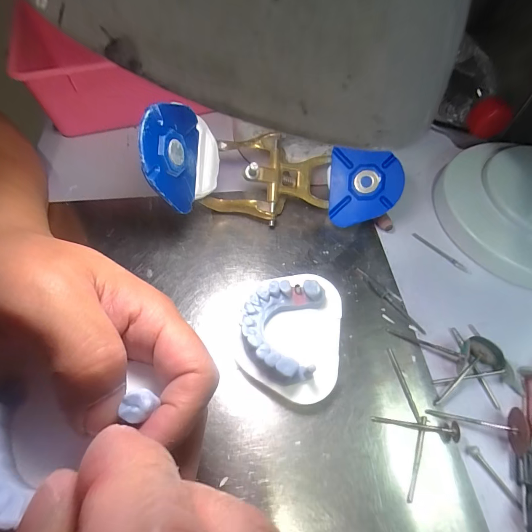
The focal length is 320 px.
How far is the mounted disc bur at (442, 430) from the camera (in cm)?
18.0
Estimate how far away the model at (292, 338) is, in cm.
19.4
